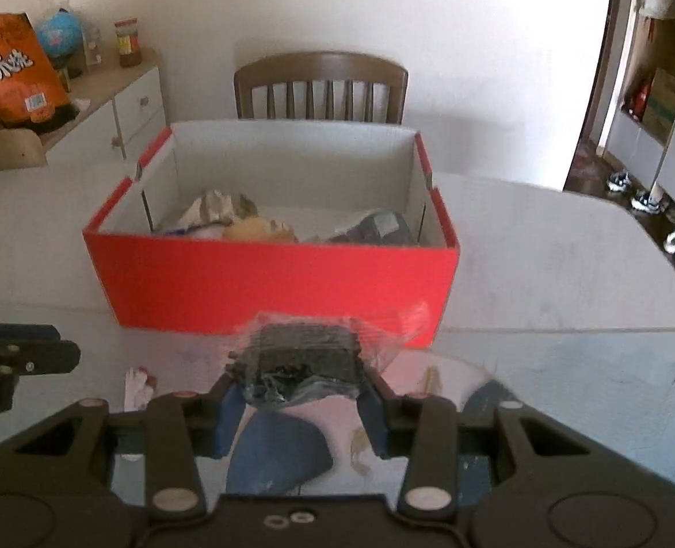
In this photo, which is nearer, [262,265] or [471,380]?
[262,265]

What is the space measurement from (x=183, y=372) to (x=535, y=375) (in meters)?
0.297

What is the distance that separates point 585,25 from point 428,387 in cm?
119.8

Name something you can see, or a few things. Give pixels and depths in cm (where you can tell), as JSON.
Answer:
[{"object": "cord", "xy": [139, 384]}, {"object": "red cardboard box", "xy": [273, 280], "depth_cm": 30.3}]

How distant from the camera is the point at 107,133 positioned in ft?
2.638

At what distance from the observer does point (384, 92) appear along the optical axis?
108.2cm

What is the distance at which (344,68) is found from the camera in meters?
1.021

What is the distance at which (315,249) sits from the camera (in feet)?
0.923

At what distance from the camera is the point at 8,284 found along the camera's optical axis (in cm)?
37.7

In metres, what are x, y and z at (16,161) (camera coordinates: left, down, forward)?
(0.557, -0.202, 0.578)

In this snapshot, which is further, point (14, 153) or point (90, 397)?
point (14, 153)

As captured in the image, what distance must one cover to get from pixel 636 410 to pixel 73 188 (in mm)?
739

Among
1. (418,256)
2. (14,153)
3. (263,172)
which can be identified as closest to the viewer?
(418,256)

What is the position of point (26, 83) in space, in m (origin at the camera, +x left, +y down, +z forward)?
(0.524, -0.331, 0.536)

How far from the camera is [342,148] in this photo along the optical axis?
0.450 m

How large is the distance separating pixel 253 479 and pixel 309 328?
18.2 cm

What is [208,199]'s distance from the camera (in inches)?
16.94

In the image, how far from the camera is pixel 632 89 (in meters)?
2.183
